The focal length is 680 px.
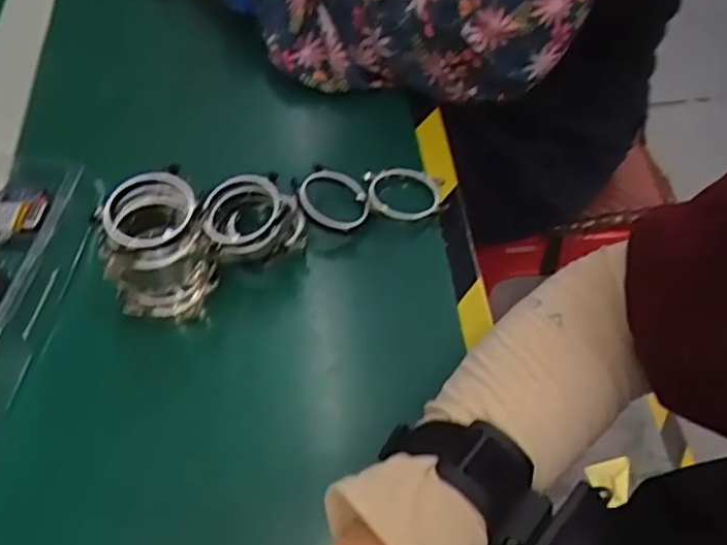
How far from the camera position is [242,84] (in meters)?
0.528

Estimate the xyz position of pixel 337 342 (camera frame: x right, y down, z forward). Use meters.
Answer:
(-0.018, 0.047, 0.454)

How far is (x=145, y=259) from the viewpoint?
1.137 feet

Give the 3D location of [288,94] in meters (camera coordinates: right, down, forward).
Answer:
(-0.057, -0.136, 0.519)

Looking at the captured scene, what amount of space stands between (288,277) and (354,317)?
5.2 centimetres

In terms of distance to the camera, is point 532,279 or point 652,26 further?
point 532,279

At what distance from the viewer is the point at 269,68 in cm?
50.5

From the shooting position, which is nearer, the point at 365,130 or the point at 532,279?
the point at 365,130

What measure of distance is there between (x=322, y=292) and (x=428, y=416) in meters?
0.150

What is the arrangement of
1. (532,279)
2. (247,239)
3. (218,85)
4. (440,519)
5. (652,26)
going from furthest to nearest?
(532,279)
(652,26)
(218,85)
(247,239)
(440,519)

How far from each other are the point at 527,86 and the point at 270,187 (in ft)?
0.709

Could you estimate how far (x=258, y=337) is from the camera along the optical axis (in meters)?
0.444

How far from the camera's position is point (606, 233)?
2.697 ft

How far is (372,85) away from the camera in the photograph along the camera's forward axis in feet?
1.647

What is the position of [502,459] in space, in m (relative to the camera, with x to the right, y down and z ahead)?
(0.059, 0.080, 0.289)

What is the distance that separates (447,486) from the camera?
0.900 feet

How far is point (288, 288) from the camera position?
1.428ft

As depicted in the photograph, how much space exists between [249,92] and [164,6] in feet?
0.297

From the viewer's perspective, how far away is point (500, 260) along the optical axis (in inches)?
32.92

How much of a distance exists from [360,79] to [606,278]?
25.0cm

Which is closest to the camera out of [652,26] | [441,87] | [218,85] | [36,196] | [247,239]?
[247,239]

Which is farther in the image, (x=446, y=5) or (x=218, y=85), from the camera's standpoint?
(x=218, y=85)

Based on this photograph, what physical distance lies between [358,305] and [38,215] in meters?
0.211
